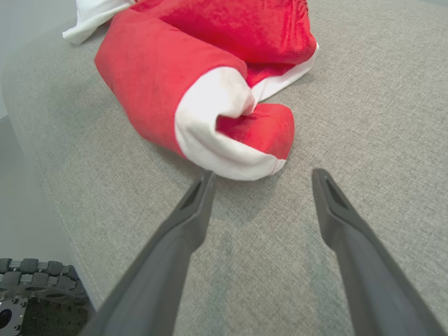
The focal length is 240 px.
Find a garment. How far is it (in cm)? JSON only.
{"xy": [209, 45], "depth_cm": 14.5}
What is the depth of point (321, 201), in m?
0.088
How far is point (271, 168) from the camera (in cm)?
13.0
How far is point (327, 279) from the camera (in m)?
0.116
